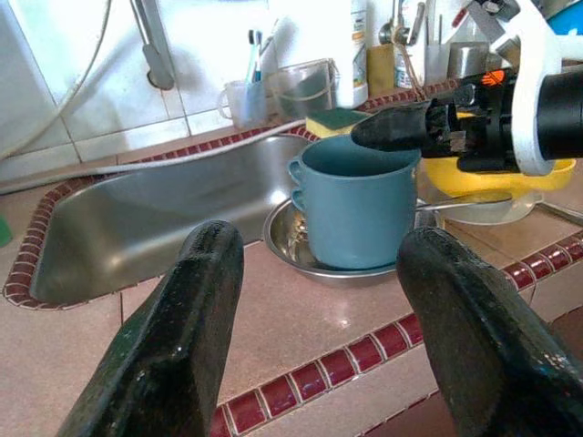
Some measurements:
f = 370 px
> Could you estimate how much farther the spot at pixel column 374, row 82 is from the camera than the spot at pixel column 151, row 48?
The spot at pixel column 374, row 82 is 0.228 meters farther back.
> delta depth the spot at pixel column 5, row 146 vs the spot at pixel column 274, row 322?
The spot at pixel column 5, row 146 is farther by 0.312 meters.
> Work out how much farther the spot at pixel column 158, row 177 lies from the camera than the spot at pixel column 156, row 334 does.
The spot at pixel column 158, row 177 is 0.544 meters farther back.
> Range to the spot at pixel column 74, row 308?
I'd say 0.302 meters.
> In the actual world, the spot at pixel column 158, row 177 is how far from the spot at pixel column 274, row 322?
Roughly 0.427 meters in a straight line.
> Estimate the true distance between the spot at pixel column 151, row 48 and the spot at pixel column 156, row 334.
Roughly 0.581 meters.
